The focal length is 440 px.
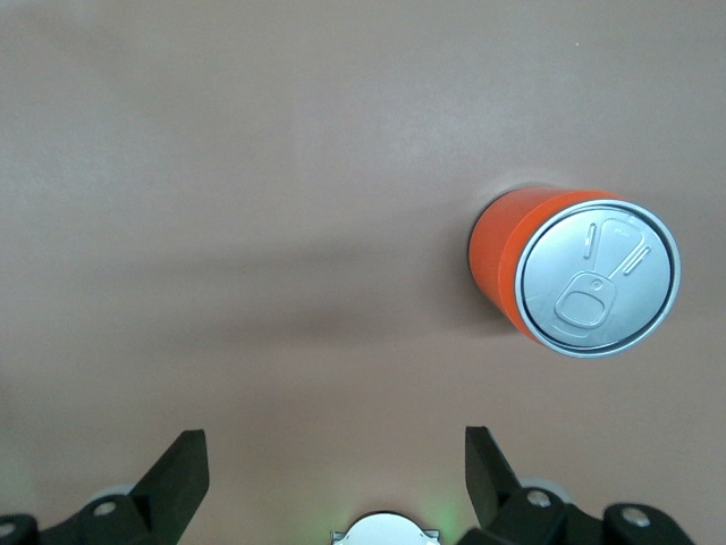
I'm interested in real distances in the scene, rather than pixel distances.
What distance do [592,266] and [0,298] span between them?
84.6 cm

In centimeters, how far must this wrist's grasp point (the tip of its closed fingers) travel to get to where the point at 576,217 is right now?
36.5

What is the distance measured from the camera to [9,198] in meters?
0.653

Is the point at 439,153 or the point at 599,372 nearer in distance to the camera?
the point at 439,153

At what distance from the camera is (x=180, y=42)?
598 mm

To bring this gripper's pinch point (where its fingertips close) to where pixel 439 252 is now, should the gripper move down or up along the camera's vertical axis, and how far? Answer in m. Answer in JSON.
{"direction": "up", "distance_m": 0.092}

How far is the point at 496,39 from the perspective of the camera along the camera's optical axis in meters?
0.581

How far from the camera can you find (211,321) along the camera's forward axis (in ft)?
2.244

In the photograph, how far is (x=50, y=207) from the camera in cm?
65.4

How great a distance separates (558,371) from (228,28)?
69.1cm

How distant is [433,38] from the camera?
0.584m

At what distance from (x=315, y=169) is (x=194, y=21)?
0.840ft

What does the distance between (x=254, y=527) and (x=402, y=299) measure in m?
0.485

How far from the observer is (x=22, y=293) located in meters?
0.685

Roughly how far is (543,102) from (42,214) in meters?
0.748

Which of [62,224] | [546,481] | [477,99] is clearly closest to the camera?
[477,99]

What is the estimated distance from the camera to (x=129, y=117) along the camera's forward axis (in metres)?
0.622

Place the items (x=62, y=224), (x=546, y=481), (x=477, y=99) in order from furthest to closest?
1. (x=546, y=481)
2. (x=62, y=224)
3. (x=477, y=99)

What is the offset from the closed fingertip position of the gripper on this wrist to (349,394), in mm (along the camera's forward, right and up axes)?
(536, -14, -132)

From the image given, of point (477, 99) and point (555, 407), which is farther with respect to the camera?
point (555, 407)

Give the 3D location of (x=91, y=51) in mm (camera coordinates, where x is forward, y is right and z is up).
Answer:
(605, -382, 310)

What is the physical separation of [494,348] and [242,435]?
0.432 metres

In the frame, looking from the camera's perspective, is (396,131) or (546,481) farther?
(546,481)

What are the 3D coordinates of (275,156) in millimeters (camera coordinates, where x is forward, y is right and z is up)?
(626, -129, 169)

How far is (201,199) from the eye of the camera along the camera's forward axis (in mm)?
644

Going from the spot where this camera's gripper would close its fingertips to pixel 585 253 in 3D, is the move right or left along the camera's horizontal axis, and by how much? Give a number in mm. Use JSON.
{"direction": "right", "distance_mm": 232}

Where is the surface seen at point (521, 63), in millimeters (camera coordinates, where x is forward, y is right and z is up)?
(585, 209, 284)
